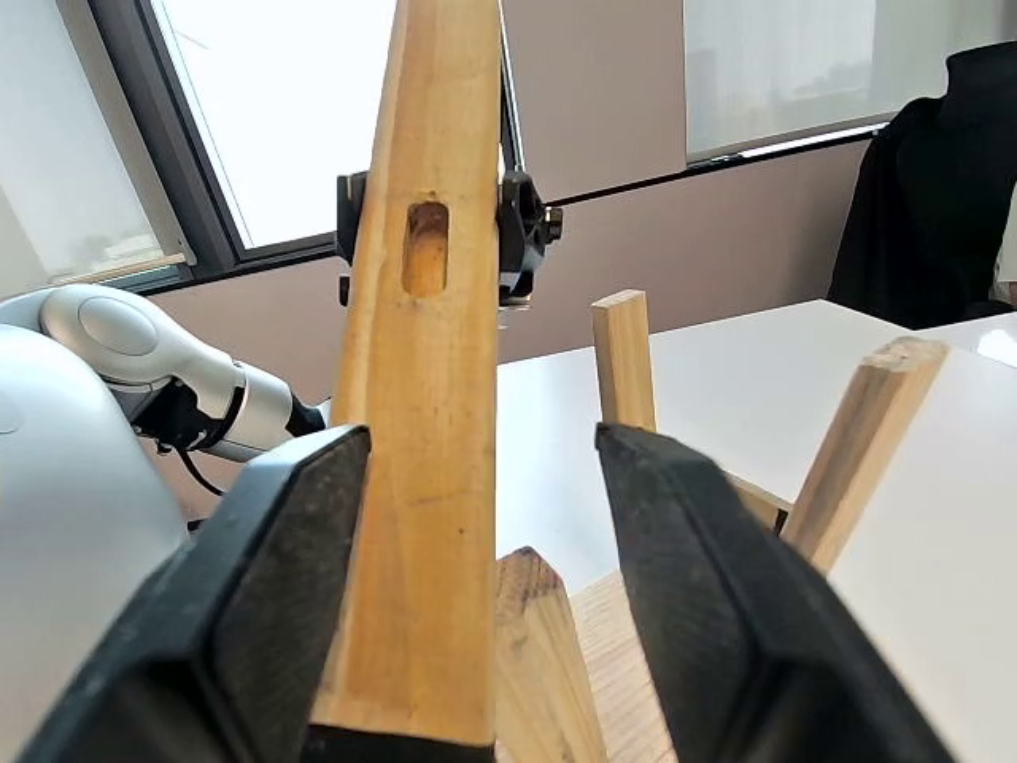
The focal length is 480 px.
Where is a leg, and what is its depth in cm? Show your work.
Pixel: (420, 398)
Endpoints: (339, 380), (497, 382)
Size in the image = sqrt((497 - 339)^2 + (382 - 380)^2) = 158 px
True size ≈ 4.0 cm
Depth = focal length * true size / size in the image = 480 * 4.0 / 158 = 12.2 cm
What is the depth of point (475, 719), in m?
0.092
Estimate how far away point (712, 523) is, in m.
0.064
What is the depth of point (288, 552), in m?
0.066
